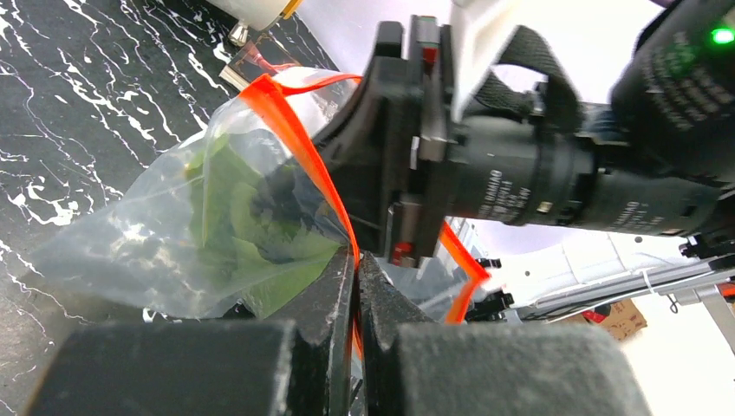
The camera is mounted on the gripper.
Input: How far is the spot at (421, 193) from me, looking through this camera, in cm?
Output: 15.7
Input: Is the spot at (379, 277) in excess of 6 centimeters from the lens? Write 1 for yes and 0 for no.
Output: 1
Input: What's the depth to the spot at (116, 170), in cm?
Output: 34.8
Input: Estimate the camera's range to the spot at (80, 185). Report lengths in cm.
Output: 32.2
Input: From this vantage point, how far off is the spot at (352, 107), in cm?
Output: 16.5
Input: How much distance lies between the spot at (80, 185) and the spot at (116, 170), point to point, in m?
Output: 0.035
